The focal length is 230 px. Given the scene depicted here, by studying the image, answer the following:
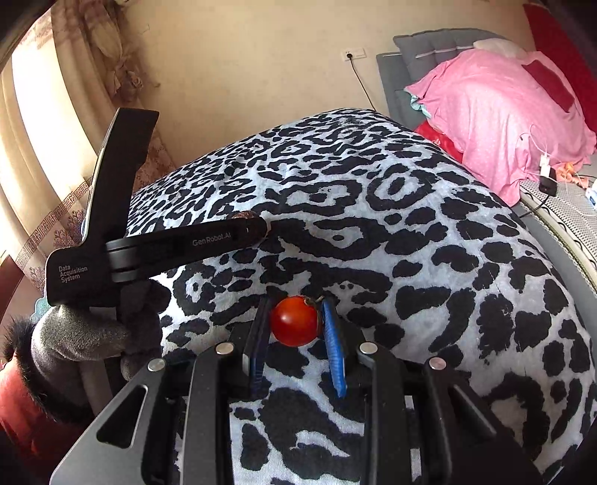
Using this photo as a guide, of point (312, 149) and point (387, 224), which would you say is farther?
point (312, 149)

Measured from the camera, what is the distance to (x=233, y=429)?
10.4 centimetres

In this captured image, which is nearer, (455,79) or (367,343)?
(367,343)

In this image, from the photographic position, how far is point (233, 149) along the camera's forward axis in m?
0.463

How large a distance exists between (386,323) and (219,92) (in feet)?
5.646

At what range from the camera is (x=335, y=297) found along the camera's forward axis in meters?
0.152

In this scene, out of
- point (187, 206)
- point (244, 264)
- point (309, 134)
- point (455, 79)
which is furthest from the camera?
point (455, 79)

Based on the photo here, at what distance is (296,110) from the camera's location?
4.675ft

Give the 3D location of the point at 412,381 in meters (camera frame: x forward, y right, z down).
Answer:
(0.062, 0.040, 0.046)

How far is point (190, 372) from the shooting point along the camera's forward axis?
6.7 cm

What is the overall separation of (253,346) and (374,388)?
0.046m

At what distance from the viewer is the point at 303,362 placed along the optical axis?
0.414ft

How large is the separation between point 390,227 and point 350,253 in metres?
0.041

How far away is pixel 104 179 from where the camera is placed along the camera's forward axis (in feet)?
0.295

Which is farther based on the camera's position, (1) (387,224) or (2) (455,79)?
(2) (455,79)

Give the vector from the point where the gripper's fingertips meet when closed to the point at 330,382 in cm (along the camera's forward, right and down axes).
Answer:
(-1.7, 1.8, 4.0)

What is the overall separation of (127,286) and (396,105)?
69.34 inches

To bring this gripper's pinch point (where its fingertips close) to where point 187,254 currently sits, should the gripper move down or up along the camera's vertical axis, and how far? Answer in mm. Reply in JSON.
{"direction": "up", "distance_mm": 32}

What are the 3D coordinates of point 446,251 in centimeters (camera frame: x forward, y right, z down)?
(14.2, 10.9, 0.4)

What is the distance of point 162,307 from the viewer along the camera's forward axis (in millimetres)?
135

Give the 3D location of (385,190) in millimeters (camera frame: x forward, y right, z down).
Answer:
(210, 88, -55)

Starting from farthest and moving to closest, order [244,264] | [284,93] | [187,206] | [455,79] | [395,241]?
[284,93] → [455,79] → [187,206] → [244,264] → [395,241]

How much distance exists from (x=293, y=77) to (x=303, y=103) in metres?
0.212

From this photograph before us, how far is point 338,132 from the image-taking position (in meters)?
0.353

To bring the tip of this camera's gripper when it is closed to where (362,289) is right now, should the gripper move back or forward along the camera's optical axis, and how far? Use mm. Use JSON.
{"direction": "forward", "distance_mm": 20}

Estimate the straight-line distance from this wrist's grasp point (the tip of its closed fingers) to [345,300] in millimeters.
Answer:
37

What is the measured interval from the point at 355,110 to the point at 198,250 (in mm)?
454
